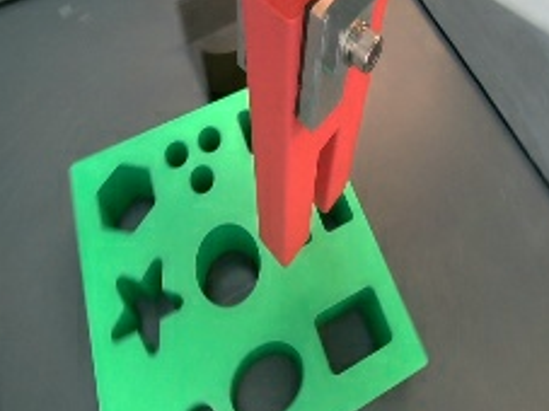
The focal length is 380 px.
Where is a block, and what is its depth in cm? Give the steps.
Position in the image: (199, 332)
Edges: (92, 347), (369, 227)
Apparent span = √((369 − 92)² + (347 − 227)²) = 302 px
Physical span ≈ 22.9 cm
Distance from the camera = focal length × physical span / apparent span = 380 × 22.9 / 302 = 28.8 cm
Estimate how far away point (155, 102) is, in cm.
42.8
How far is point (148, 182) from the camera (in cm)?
35.8
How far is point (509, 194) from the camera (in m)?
0.38
